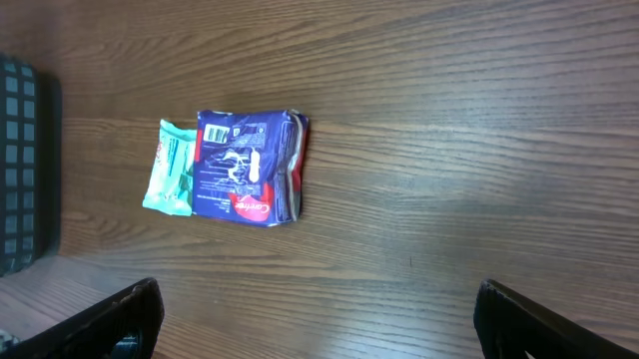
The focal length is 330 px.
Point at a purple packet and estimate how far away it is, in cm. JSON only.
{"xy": [250, 146], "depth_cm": 34.7}
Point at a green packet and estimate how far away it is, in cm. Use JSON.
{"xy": [167, 197], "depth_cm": 42.9}
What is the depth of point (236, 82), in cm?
42.4
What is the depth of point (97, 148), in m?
0.53
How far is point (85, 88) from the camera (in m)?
0.55
